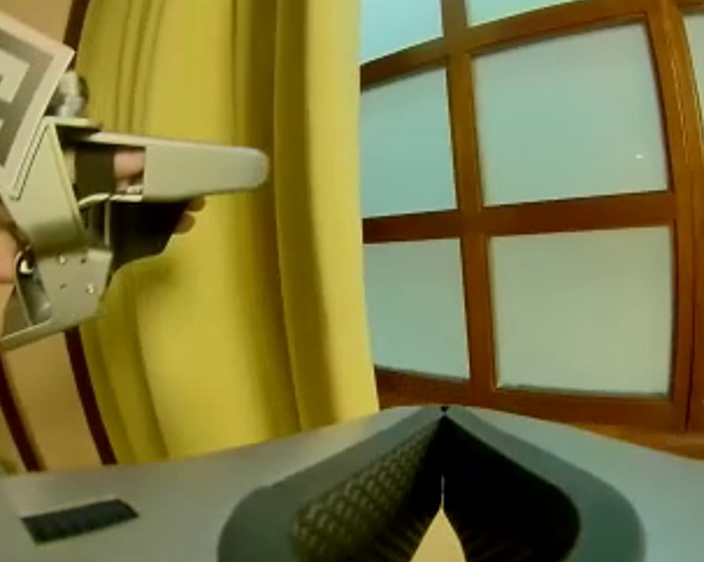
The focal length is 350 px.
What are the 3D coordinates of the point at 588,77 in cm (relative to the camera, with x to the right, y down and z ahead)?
(27.3, -24.0, 30.6)

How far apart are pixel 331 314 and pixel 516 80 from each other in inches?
14.43

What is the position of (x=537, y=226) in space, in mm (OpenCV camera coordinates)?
(229, -64, 390)

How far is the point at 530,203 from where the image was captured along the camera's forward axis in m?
0.390

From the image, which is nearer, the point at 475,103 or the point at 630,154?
the point at 630,154

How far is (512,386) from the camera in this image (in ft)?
1.507

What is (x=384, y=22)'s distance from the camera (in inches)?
18.86

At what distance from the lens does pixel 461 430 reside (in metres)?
0.095

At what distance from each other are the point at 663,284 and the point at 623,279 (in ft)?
0.157

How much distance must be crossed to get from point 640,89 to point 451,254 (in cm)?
32.8

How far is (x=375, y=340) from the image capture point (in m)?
0.606

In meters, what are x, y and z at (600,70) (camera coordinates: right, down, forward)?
(0.284, -0.246, 0.294)

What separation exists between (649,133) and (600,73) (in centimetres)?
9.6

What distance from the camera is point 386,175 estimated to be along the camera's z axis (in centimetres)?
52.9

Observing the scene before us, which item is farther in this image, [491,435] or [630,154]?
[630,154]

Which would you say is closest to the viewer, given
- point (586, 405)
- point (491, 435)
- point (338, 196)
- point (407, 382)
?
point (491, 435)

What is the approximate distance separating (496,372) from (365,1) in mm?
646

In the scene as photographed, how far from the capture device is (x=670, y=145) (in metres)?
0.263

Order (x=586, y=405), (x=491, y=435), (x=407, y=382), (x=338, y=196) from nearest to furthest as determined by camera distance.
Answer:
(x=491, y=435) < (x=338, y=196) < (x=586, y=405) < (x=407, y=382)

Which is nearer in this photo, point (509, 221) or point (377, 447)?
point (377, 447)

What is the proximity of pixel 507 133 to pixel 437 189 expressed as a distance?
12.7 centimetres

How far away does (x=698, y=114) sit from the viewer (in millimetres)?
233

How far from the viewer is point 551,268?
0.390 meters
